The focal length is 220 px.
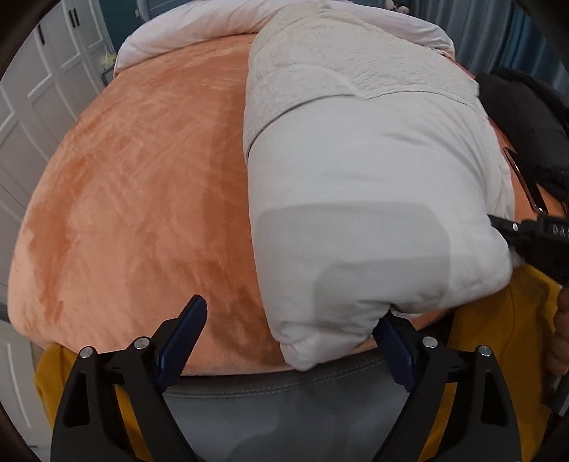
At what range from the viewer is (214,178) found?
0.720 ft

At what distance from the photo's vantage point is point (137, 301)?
161 millimetres

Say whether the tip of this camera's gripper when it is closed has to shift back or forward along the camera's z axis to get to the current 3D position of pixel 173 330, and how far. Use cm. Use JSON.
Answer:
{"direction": "back", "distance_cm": 5.2}

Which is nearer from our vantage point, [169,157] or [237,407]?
[237,407]

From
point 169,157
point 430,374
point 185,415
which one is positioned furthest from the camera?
point 169,157

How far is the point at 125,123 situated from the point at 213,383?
18.51 inches

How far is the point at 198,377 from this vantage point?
6.33 inches

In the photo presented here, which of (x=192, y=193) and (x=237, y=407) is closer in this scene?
(x=237, y=407)

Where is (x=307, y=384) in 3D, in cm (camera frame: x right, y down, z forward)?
(1.8, 12.5, 16.1)

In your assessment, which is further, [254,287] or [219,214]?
[219,214]

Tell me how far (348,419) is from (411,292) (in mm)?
150

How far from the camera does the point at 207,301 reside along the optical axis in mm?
163

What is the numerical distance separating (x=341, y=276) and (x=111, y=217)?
0.265 m

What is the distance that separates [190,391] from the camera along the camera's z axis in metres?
0.154

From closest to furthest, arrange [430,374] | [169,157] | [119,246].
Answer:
[430,374] → [119,246] → [169,157]

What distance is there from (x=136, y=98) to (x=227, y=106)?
316 millimetres

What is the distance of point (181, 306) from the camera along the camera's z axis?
0.161m

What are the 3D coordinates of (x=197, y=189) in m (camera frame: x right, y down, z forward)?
(-0.092, -0.052, 0.213)

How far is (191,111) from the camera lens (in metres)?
0.294

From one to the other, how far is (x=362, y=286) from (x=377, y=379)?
0.143 meters

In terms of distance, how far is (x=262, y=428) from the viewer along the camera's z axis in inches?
5.53

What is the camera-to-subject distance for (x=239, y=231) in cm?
19.0

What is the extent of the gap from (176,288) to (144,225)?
0.083m

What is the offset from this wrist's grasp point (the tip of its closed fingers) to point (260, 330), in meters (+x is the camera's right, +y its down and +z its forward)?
(-0.019, 0.033, 0.024)

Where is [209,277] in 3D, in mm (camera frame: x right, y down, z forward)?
(-63, 31, 172)

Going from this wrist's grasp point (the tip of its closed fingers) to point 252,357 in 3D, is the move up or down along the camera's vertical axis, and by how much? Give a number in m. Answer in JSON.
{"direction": "down", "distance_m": 0.053}

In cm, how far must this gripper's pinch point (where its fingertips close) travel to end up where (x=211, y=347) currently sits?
7.7
